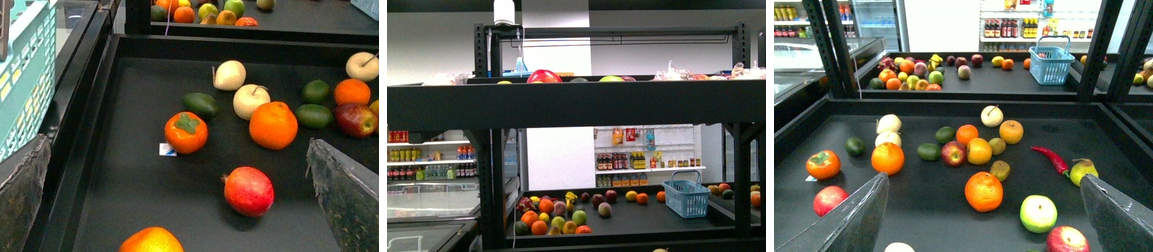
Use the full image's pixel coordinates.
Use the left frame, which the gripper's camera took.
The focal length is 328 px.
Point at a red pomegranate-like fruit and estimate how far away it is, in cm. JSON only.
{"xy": [248, 190], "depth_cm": 52.6}
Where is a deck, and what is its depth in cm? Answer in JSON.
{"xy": [134, 157], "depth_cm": 66.8}
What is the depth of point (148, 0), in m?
0.987
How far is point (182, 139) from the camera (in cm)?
64.7
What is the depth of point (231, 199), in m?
0.539
